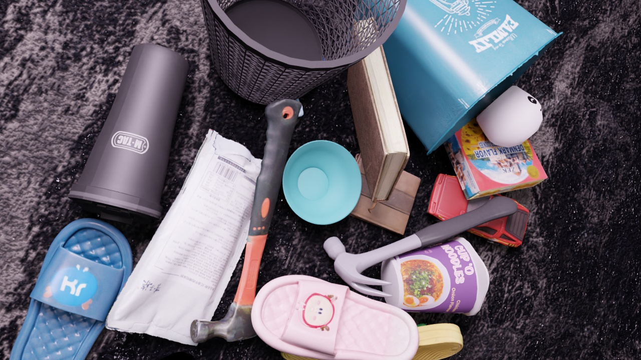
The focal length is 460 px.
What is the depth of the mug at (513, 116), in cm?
73.4
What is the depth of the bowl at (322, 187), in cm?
68.1
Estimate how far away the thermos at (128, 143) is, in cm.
57.7
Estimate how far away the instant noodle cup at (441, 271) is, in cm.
70.1
